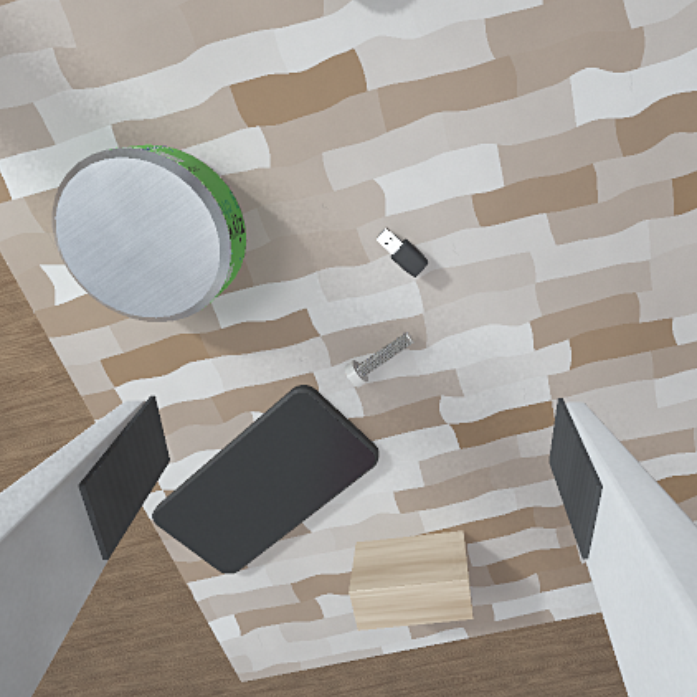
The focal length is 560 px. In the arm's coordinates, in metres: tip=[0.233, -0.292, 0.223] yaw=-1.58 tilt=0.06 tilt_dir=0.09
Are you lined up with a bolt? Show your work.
Bolt: pixel (375, 360)
Going straight down, the gripper lands at: (396, 228)
Offset right in the picture ≈ -0.011 m
Offset up in the picture ≈ -0.074 m
Picture right, in the arm's axes = (cos(yaw), sin(yaw)) = (cos(-1.58), sin(-1.58)) = (-0.009, -1.000)
Picture up, in the arm's axes = (-sin(yaw), cos(yaw)) = (1.000, -0.009)
Move = offset right × picture right + offset up × picture up = -0.011 × (-0.009, -1.000) + (-0.074) × (1.000, -0.009) = (-0.074, 0.012) m
Goal = tip + move = (0.233, -0.292) + (-0.074, 0.012) = (0.159, -0.280) m
Length of the move = √((-0.074)² + 0.012²) = 0.075 m
Lined up (within 0.02 m)? 0.075 ≥ 0.02, so no
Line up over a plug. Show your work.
Plug: pixel (403, 253)
Going straight down, the gripper lands at: (396, 228)
Offset right in the picture ≈ 0.004 m
Offset up in the picture ≈ -0.011 m
Picture right, in the arm's axes = (cos(yaw), sin(yaw)) = (cos(-1.58), sin(-1.58)) = (-0.009, -1.000)
Picture up, in the arm's axes = (-sin(yaw), cos(yaw)) = (1.000, -0.009)
Move = offset right × picture right + offset up × picture up = 0.004 × (-0.009, -1.000) + (-0.011) × (1.000, -0.009) = (-0.011, -0.004) m
Goal = tip + move = (0.233, -0.292) + (-0.011, -0.004) = (0.222, -0.296) m
Length of the move = √((-0.011)² + (-0.004)²) = 0.012 m
Lined up already (within 0.02 m)? 0.012 < 0.02, so yes
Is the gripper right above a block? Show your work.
Block: pixel (410, 582)
Going straight down, the gripper lands at: (396, 228)
Offset right in the picture ≈ 0.010 m
Offset up in the picture ≈ -0.210 m
Picture right, in the arm's axes = (cos(yaw), sin(yaw)) = (cos(-1.58), sin(-1.58)) = (-0.009, -1.000)
Picture up, in the arm's axes = (-sin(yaw), cos(yaw)) = (1.000, -0.009)
Move = offset right × picture right + offset up × picture up = 0.010 × (-0.009, -1.000) + (-0.210) × (1.000, -0.009) = (-0.210, -0.008) m
Goal = tip + move = (0.233, -0.292) + (-0.210, -0.008) = (0.023, -0.300) m
Length of the move = √((-0.210)² + (-0.008)²) = 0.210 m
Lined up (within 0.02 m)? 0.210 ≥ 0.02, so no
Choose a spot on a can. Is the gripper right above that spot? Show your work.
Can: pixel (149, 232)
Going straight down, the gripper lands at: (396, 228)
Offset right in the picture ≈ -0.116 m
Offset up in the picture ≈ 0.003 m
Picture right, in the arm's axes = (cos(yaw), sin(yaw)) = (cos(-1.58), sin(-1.58)) = (-0.009, -1.000)
Picture up, in the arm's axes = (-sin(yaw), cos(yaw)) = (1.000, -0.009)
Move = offset right × picture right + offset up × picture up = -0.116 × (-0.009, -1.000) + 0.003 × (1.000, -0.009) = (0.004, 0.116) m
Goal = tip + move = (0.233, -0.292) + (0.004, 0.116) = (0.237, -0.176) m
Length of the move = √(0.004² + 0.116²) = 0.116 m
Lined up (within 0.02 m)? 0.116 ≥ 0.02, so no
